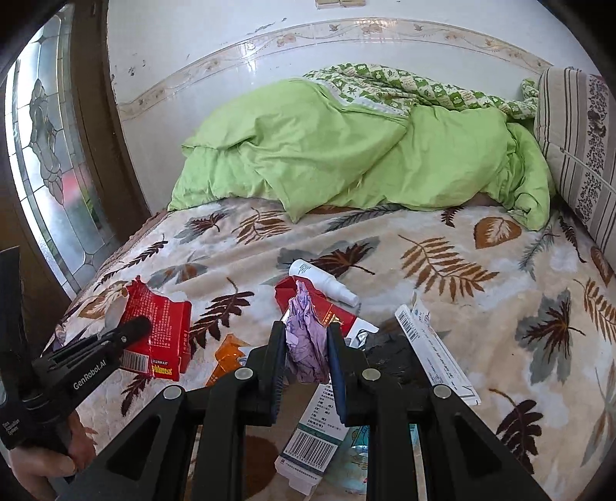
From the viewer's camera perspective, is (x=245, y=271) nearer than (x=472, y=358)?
No

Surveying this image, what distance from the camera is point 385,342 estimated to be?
19.1 cm

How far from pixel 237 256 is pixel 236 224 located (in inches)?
5.65

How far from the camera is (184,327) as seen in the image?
19.7 centimetres

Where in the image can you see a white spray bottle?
[323, 281]

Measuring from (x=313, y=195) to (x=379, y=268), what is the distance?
225mm

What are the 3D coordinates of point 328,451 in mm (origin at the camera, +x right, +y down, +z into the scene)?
(16, 119, 117)

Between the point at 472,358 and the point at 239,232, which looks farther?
the point at 239,232

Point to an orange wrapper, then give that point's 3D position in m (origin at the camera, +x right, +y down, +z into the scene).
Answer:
(226,356), at (-0.063, 0.075, 0.178)

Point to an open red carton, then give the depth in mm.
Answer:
(338, 314), 219 mm

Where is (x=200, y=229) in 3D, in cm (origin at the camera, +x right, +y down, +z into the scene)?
(-24.8, -8.7, 52.4)

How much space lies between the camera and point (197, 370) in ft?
0.74

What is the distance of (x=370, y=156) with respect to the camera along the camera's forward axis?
1.458 ft

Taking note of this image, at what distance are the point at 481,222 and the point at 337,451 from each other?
0.48m

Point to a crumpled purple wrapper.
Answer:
(305, 347)

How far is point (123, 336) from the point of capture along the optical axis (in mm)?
145

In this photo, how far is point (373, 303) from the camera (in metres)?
0.27

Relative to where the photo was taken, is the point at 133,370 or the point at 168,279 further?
the point at 168,279

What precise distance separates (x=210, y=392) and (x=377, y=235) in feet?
1.21

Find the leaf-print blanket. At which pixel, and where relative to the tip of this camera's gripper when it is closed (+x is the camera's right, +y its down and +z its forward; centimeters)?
(481,308), offset (21.7, 1.6, 9.8)

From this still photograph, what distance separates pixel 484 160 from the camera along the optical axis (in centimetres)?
36.5

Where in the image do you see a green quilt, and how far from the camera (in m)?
(346, 153), 0.439 m

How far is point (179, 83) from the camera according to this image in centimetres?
66.4
